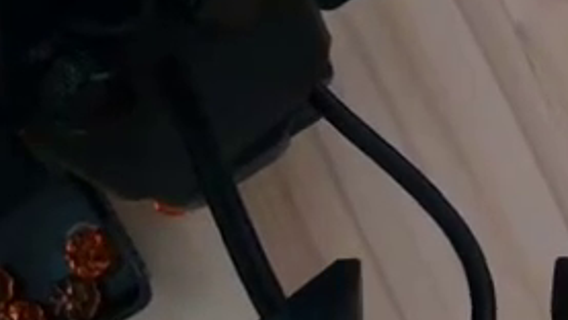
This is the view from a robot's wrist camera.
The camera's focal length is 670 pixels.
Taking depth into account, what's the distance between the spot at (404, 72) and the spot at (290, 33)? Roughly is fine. About 20 cm.
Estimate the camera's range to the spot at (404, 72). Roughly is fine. About 34 cm.
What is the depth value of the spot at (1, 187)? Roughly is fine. About 35 cm.
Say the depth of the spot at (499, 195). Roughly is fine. About 32 cm.
